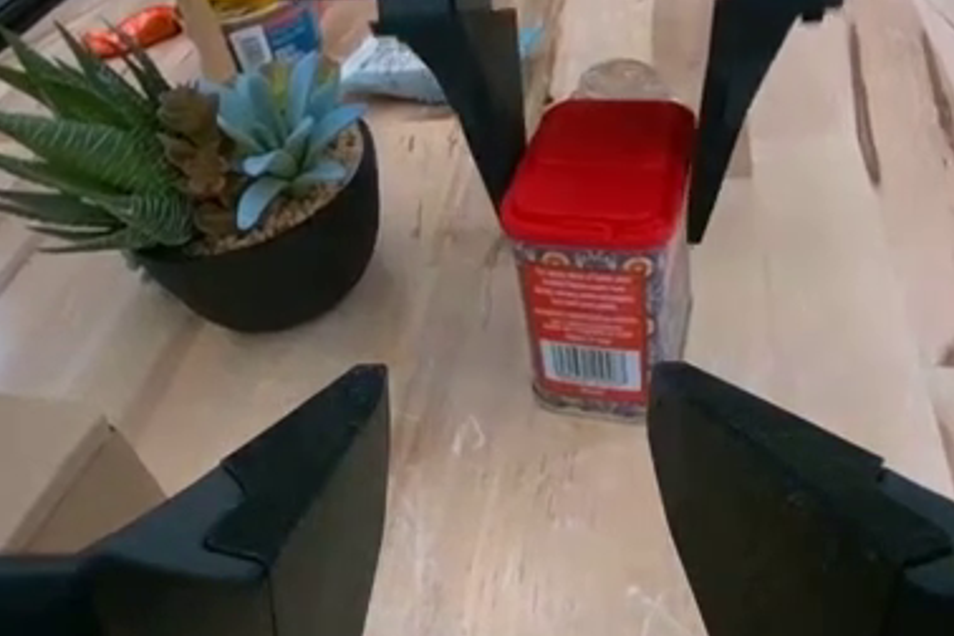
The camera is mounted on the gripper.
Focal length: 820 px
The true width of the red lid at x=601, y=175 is 5cm.
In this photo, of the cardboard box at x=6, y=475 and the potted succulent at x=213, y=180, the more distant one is the potted succulent.
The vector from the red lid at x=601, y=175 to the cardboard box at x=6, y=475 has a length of 16cm.
